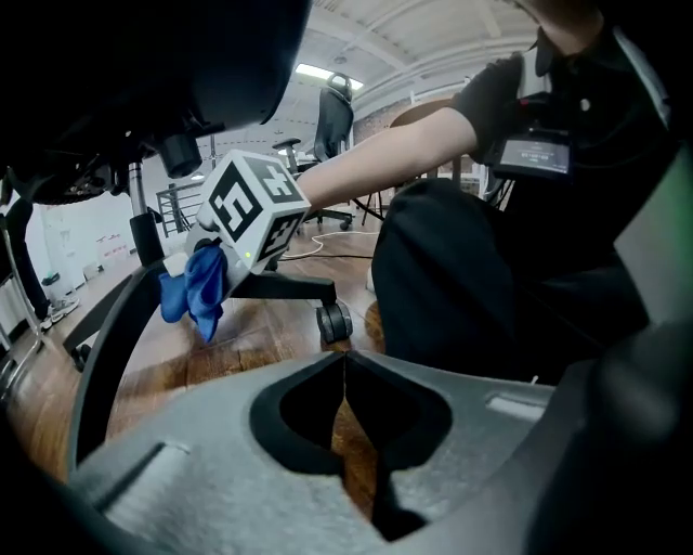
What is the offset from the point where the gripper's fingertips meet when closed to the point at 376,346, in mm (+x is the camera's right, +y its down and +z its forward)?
(41, 68, 143)

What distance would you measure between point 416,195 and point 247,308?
42.8cm

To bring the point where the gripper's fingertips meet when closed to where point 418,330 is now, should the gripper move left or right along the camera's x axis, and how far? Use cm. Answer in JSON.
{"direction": "right", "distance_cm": 8.6}

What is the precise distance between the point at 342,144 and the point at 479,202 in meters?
1.159

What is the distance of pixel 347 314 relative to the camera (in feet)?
0.840

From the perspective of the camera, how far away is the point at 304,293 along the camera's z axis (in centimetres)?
24.2

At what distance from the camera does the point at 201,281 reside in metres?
0.148

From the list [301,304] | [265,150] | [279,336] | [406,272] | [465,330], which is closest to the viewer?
[465,330]

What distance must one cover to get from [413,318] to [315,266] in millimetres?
420

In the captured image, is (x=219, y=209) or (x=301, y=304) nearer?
(x=219, y=209)

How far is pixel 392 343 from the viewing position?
0.234 m

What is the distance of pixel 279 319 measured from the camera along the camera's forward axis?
31.9 centimetres

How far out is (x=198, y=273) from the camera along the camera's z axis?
0.145m

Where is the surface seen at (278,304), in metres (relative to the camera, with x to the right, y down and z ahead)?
(-0.160, 0.075, 0.369)

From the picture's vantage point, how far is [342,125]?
3.135 feet

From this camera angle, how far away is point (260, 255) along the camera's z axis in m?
0.139

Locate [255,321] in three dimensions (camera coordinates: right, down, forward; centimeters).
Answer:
(-19.2, 10.3, 31.2)

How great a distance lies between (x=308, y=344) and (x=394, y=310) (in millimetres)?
155

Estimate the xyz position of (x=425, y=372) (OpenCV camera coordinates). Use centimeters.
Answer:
(3.7, 4.7, 6.6)

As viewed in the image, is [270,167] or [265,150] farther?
[265,150]

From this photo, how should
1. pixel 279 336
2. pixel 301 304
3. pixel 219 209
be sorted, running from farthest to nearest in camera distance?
pixel 301 304 > pixel 279 336 > pixel 219 209

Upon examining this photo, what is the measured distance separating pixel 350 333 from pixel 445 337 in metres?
0.145

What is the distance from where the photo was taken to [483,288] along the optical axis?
154 millimetres

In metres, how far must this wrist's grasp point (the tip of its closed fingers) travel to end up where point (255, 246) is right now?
0.114

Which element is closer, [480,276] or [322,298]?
[480,276]

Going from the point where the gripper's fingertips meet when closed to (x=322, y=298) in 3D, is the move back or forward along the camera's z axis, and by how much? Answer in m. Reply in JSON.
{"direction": "forward", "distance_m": 0.146}

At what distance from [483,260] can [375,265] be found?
0.179 m
